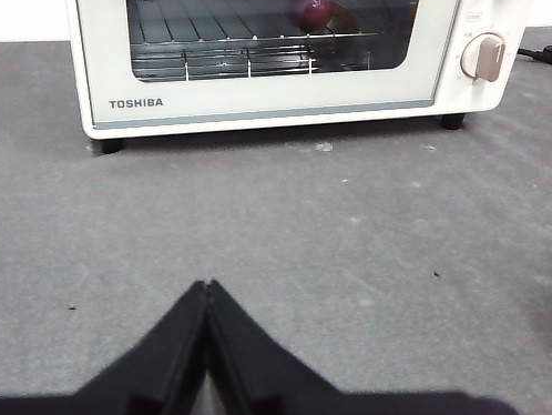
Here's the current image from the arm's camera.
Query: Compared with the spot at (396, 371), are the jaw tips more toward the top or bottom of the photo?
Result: top
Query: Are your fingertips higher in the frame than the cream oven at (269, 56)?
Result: no
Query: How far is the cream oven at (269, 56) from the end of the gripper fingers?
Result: roughly 308 millimetres
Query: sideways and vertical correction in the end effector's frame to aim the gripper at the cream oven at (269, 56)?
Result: 49 millimetres right / 36 millimetres up
